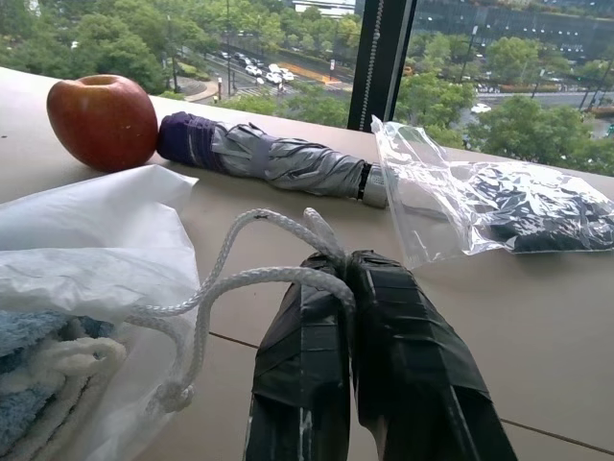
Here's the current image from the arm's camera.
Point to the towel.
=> (25, 371)
